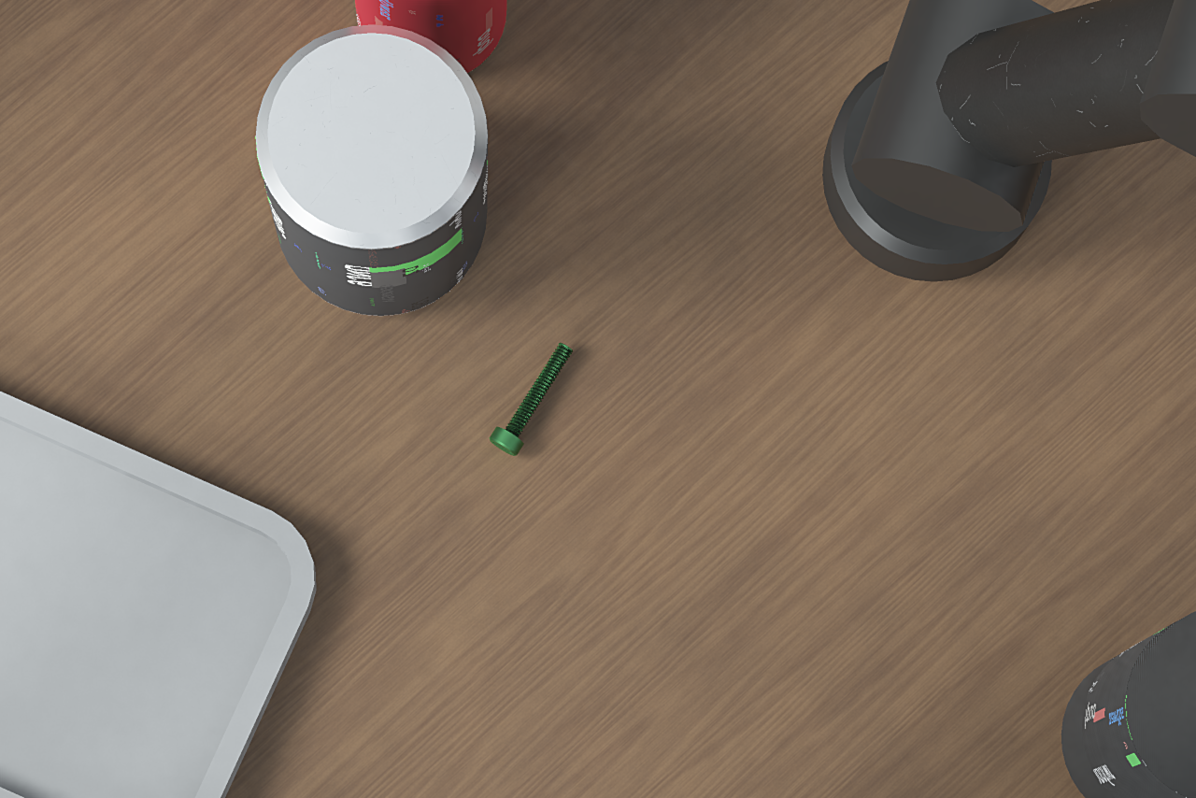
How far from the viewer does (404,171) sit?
105.0 cm

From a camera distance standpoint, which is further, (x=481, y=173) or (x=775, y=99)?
(x=775, y=99)

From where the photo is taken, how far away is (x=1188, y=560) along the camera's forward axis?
114.7 cm

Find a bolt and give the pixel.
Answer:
(530, 403)

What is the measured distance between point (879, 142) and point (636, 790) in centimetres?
23.9

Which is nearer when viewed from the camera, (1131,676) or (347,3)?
(1131,676)

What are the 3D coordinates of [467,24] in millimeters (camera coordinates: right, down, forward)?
(-44, -126, 1109)

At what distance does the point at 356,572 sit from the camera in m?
1.136

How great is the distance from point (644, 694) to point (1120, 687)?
178mm

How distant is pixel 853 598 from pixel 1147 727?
167 mm

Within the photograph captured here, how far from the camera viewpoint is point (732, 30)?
1177 millimetres

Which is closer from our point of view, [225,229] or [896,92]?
[896,92]

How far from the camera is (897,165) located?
3.464 feet

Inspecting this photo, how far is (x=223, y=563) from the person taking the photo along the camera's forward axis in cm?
113.2

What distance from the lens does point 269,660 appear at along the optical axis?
1.115 m

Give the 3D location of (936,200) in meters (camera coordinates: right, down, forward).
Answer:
(0.111, -0.065, 1.078)

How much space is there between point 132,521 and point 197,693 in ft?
0.209

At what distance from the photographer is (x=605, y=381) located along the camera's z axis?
3.778 feet
